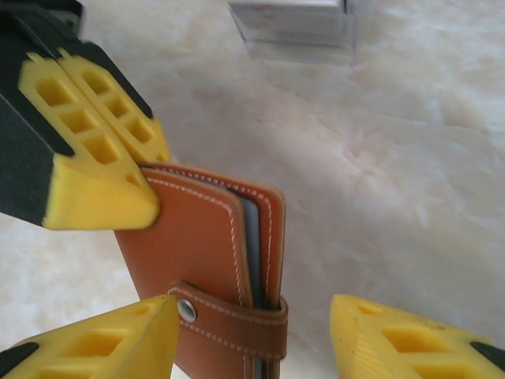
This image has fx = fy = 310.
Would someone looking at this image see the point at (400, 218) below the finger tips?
no
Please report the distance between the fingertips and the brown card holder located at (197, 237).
roughly 3.2cm
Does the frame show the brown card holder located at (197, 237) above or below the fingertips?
above
